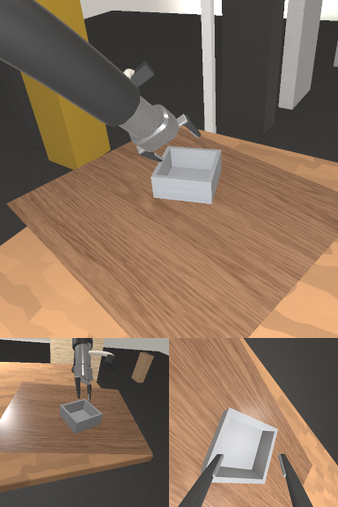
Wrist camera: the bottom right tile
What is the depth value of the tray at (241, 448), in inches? 7.8 inches
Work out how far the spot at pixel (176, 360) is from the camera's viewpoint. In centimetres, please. 15.5 centimetres
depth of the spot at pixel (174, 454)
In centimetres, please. 15.0 centimetres
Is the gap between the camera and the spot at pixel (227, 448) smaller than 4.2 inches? no
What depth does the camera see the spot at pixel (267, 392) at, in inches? 9.5 inches
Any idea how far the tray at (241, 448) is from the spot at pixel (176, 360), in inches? 7.5 inches
